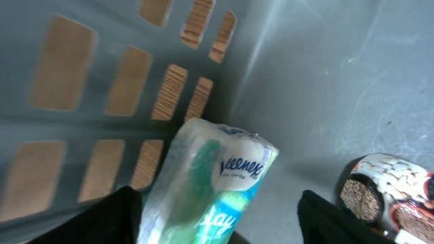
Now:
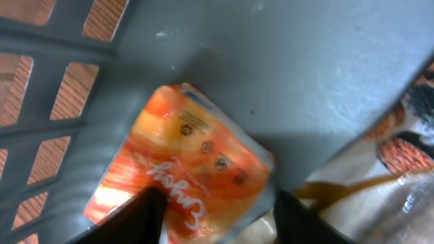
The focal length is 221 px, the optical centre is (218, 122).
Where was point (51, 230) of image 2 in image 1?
out of view
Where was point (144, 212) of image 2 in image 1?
on the gripper
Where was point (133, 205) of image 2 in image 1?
on the gripper
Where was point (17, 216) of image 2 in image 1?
out of view
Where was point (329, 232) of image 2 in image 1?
on the gripper
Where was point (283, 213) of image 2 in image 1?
on the gripper
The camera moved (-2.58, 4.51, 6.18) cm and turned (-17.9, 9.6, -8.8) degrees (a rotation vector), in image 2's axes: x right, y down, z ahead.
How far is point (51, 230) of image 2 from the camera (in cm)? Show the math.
In image 1: out of view, so can't triangulate
Depth ≈ 12.5 cm
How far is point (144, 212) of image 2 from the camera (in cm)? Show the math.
In image 1: it moves with the camera, so can't triangulate
Depth ≈ 7.5 cm
